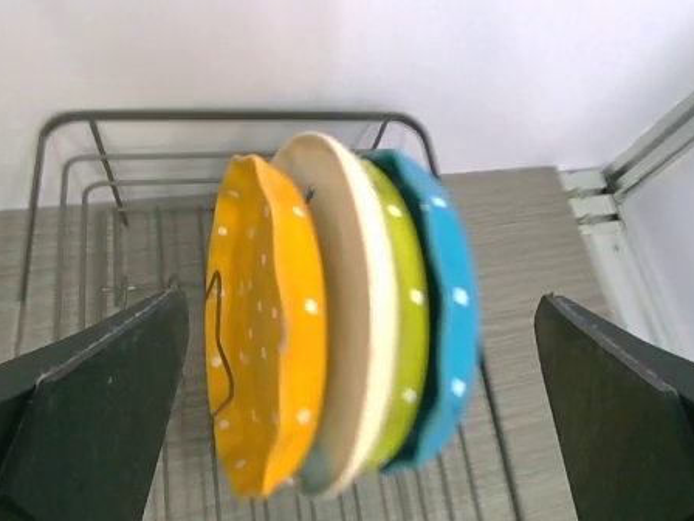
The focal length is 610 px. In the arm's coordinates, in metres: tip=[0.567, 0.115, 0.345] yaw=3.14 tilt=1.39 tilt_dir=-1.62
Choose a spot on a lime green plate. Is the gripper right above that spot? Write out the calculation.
Lime green plate: pixel (409, 267)
Spot straight below the gripper: (295, 426)
Error right in the image ≈ 0.048 m
Error up in the image ≈ 0.071 m
Image right, in the arm's axes = (cos(yaw), sin(yaw)) = (cos(3.14), sin(3.14)) = (-1.000, 0.002)
Image up, in the arm's axes = (-sin(yaw), cos(yaw)) = (-0.002, -1.000)
Move = error right × image right + error up × image up = 0.048 × (-1.000, 0.002) + 0.071 × (-0.002, -1.000) = (-0.048, -0.071) m
New position = tip + move = (0.567, 0.115) + (-0.048, -0.071) = (0.519, 0.044) m
Length of the move = √((-0.048)² + (-0.071)²) = 0.086 m
Lined up (within 0.02 m)? 0.086 ≥ 0.02, so no
